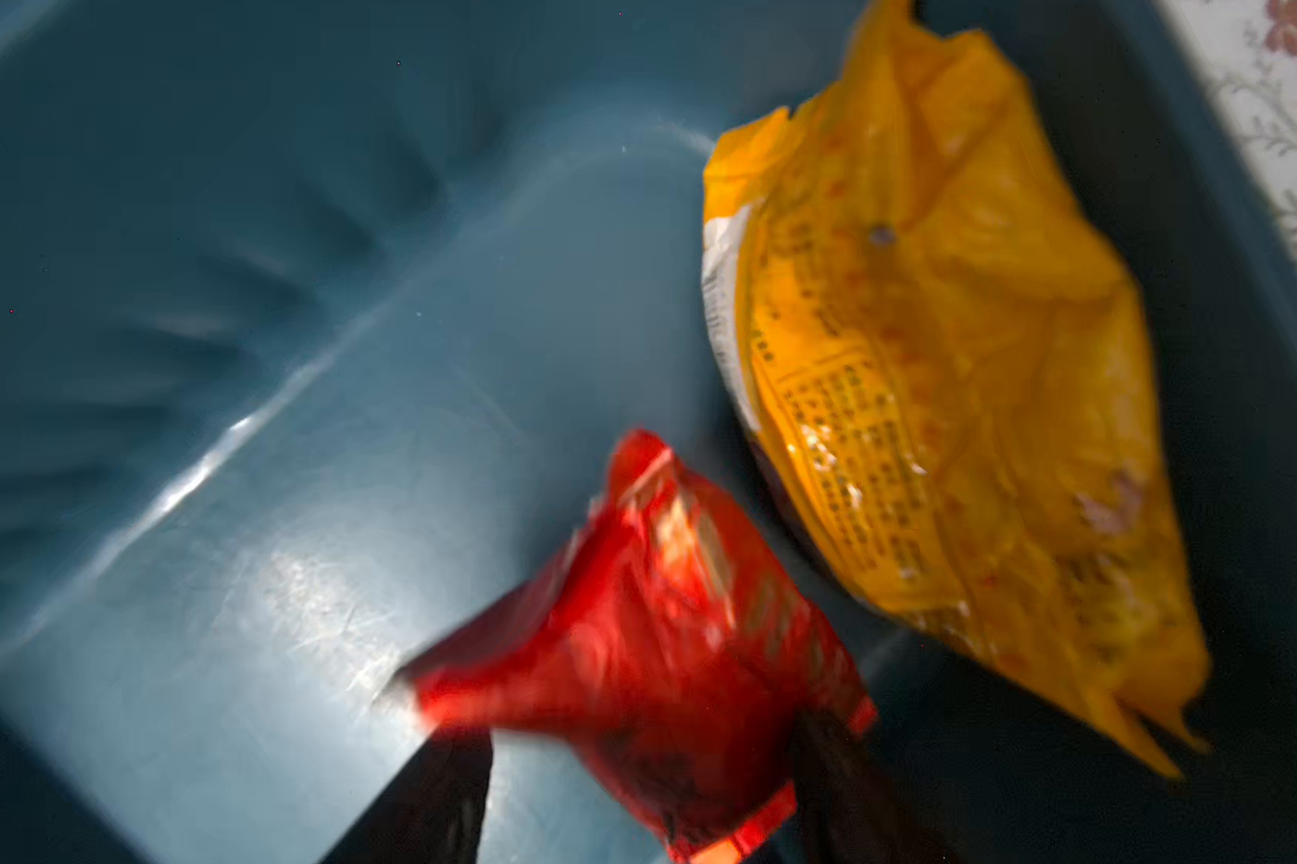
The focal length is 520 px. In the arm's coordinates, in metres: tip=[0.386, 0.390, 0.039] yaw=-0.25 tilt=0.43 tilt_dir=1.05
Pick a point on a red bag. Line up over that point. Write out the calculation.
Red bag: at (662, 650)
Where the gripper would land: (650, 737)
Gap right in the picture ≈ 0.000 m
Gap up in the picture ≈ 0.021 m
Picture right, in the arm's axes = (cos(yaw), sin(yaw)) = (cos(-0.25), sin(-0.25)) = (0.969, -0.247)
Picture up, in the arm's axes = (-sin(yaw), cos(yaw)) = (0.247, 0.969)
Move = gap right × picture right + gap up × picture up = 0.000 × (0.969, -0.247) + 0.021 × (0.247, 0.969) = (0.005, 0.020) m
Goal = tip + move = (0.386, 0.390) + (0.005, 0.020) = (0.391, 0.410) m
Length of the move = √(0.005² + 0.020²) = 0.021 m
Already lined up (within 0.02 m)? 0.021 ≥ 0.02, so no
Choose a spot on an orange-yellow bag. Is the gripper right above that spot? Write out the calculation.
Orange-yellow bag: at (926, 309)
Where the gripper would land: (650, 737)
Gap right in the picture ≈ 0.033 m
Gap up in the picture ≈ 0.068 m
Picture right, in the arm's axes = (cos(yaw), sin(yaw)) = (cos(-0.25), sin(-0.25)) = (0.969, -0.247)
Picture up, in the arm's axes = (-sin(yaw), cos(yaw)) = (0.247, 0.969)
Move = gap right × picture right + gap up × picture up = 0.033 × (0.969, -0.247) + 0.068 × (0.247, 0.969) = (0.049, 0.058) m
Goal = tip + move = (0.386, 0.390) + (0.049, 0.058) = (0.435, 0.448) m
Length of the move = √(0.049² + 0.058²) = 0.076 m
Lined up (within 0.02 m)? 0.076 ≥ 0.02, so no
